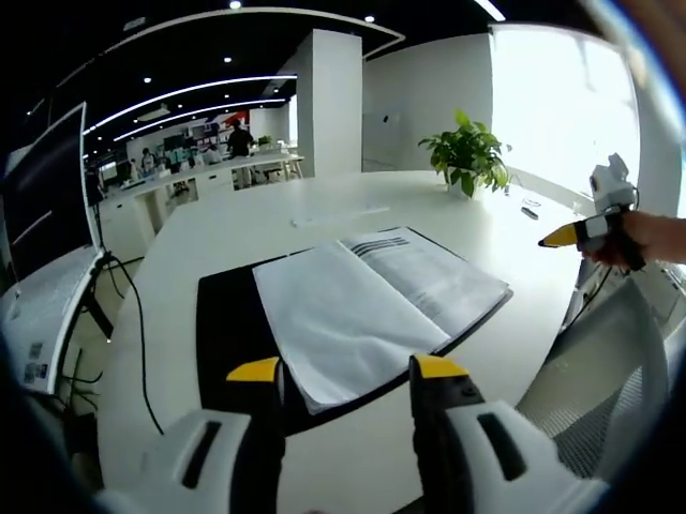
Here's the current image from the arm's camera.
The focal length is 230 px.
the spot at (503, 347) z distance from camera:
23.3 cm
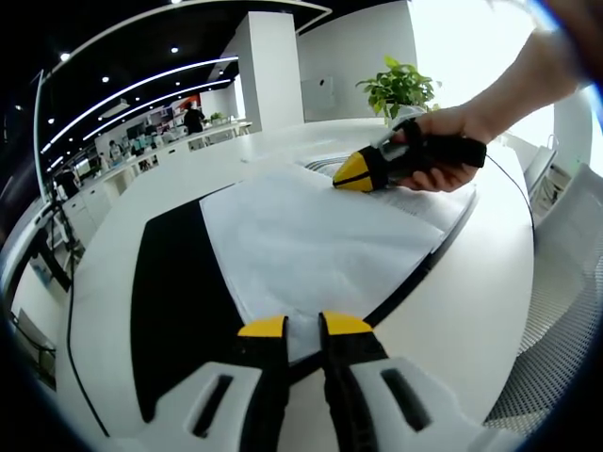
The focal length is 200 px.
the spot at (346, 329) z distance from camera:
8.4 cm
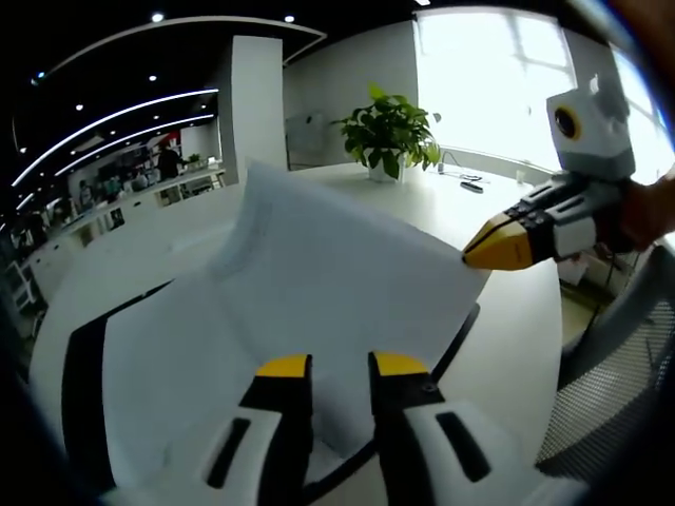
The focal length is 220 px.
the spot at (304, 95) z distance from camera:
293.3 cm
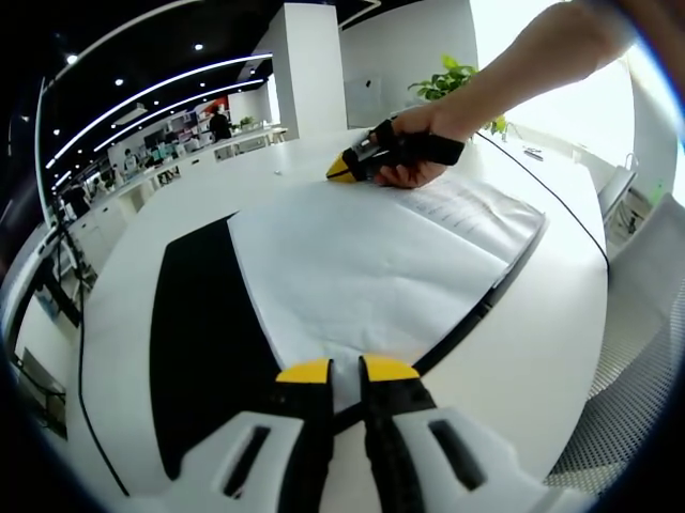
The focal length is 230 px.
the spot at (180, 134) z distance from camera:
321.2 cm
